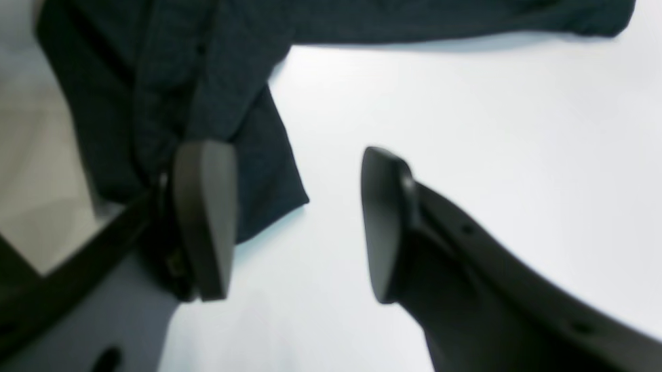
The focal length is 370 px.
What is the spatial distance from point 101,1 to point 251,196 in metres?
0.12

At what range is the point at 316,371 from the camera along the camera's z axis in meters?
0.16

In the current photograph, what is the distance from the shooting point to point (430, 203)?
3.38 inches

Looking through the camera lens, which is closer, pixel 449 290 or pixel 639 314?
pixel 449 290

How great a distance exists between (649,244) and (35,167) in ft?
1.05

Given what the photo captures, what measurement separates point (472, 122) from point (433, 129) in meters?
0.02

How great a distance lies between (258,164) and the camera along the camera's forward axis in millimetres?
172

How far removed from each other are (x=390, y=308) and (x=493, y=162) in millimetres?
96

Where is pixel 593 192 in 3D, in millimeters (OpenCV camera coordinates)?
(146, 4, 222)

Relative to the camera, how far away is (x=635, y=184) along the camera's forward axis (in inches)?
9.09

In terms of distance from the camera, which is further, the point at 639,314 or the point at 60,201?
the point at 639,314

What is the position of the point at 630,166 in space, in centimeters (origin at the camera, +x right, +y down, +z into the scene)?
(17.3, -1.1, 23.2)

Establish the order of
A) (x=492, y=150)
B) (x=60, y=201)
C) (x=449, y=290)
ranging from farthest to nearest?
(x=492, y=150) > (x=60, y=201) > (x=449, y=290)

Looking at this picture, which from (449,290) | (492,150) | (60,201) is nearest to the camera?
(449,290)

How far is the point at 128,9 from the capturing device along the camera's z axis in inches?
6.68

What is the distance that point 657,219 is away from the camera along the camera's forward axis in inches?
9.06

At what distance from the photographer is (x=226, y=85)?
6.82 inches

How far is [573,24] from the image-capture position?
23.9cm

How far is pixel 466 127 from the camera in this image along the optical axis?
208 millimetres

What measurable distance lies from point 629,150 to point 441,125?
4.77 inches

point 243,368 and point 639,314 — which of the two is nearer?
point 243,368

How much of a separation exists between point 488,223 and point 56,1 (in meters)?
0.23

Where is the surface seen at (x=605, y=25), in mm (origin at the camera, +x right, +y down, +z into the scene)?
(167, -98, 245)
